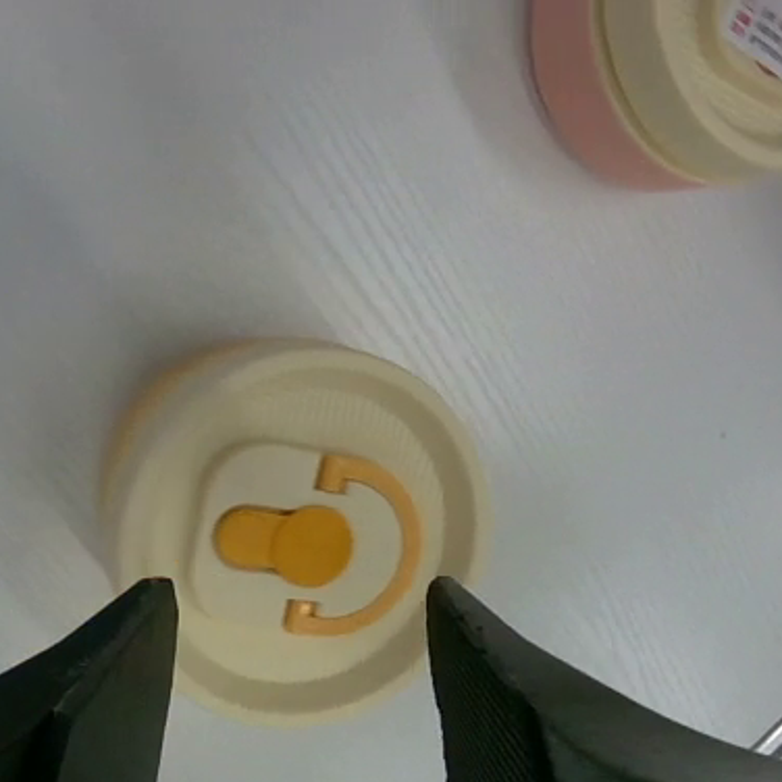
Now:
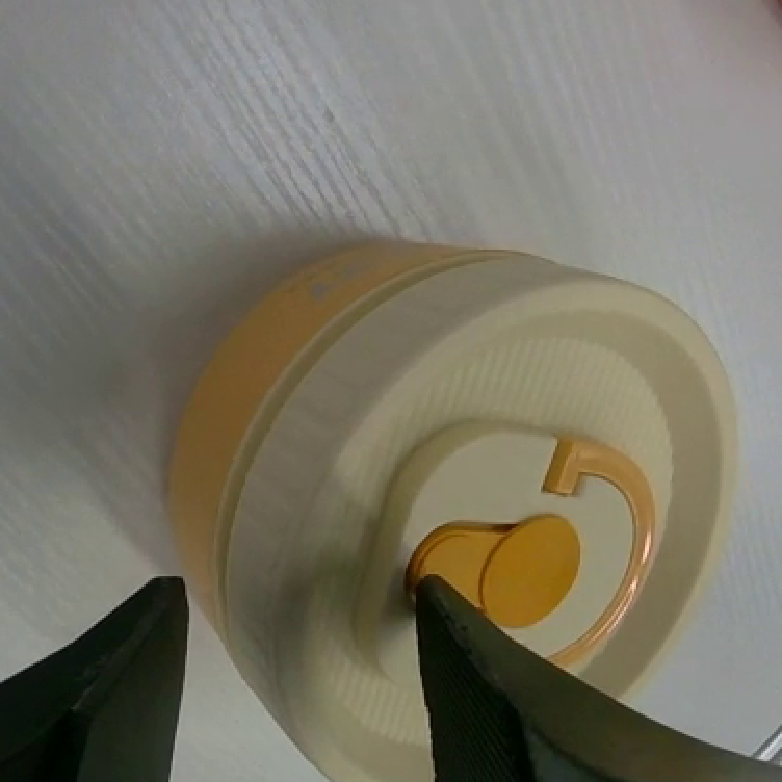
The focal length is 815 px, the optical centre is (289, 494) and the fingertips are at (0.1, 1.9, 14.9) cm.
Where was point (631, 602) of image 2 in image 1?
[409, 581]
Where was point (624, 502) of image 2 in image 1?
[387, 503]
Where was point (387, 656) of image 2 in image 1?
[204, 598]
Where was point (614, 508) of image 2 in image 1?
[379, 507]
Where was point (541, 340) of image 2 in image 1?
[297, 387]
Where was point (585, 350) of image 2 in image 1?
[336, 395]
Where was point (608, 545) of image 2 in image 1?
[378, 534]
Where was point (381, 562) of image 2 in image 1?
[192, 531]
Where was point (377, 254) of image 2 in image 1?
[219, 346]
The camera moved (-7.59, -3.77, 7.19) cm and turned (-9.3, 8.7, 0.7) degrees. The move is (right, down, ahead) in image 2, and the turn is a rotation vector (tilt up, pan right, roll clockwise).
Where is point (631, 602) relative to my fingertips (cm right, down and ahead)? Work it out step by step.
Same point in image 1: (409, 581)
Lens distortion: small
Corrected for the turn = (409, 581) rotated by (9.3, -8.7, -0.7) degrees = (284, 447)
Parallax in x = 284 - 631 = -347 px
Pixels from centre = 284 - 289 = -5 px
Depth = (focal length * move right - pixels from centre * move ahead) / parallax = (815 * (-7.59) - (-5) * 7.19) / (-347) = (-6185.85 - (-35.95)) / (-347) = -6149.9 / (-347) = 17.7 cm
Right of the camera = (x - centre x) * depth / focal length = (631 - 289) * 17.7 / 815 = 7.4 cm
Down from the camera = (y - centre y) * depth / focal length = (602 - 494) * 17.7 / 815 = 2.3 cm
Offset = (right, down, depth) - fingertips = (7.4, 2.3, 17.7) - (0.1, 1.9, 14.9) = (7.3, 0.4, 2.8) cm
Between the fingers? no
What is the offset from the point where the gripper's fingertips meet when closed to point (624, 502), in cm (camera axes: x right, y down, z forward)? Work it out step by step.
Same point in image 1: (387, 503)
Lens distortion: small
Corrected for the turn = (387, 503) rotated by (9.3, -8.7, -0.7) degrees = (262, 369)
Parallax in x = 262 - 624 = -362 px
Pixels from centre = 262 - 289 = -27 px
Depth = (focal length * move right - pixels from centre * move ahead) / parallax = (815 * (-7.59) - (-27) * 7.19) / (-362) = (-6185.85 - (-194.13)) / (-362) = -5991.72 / (-362) = 16.6 cm
Right of the camera = (x - centre x) * depth / focal length = (624 - 289) * 16.6 / 815 = 6.8 cm
Down from the camera = (y - centre y) * depth / focal length = (502 - 494) * 16.6 / 815 = 0.2 cm
Offset = (right, down, depth) - fingertips = (6.8, 0.2, 16.6) - (0.1, 1.9, 14.9) = (6.7, -1.7, 1.7) cm
Between the fingers? no
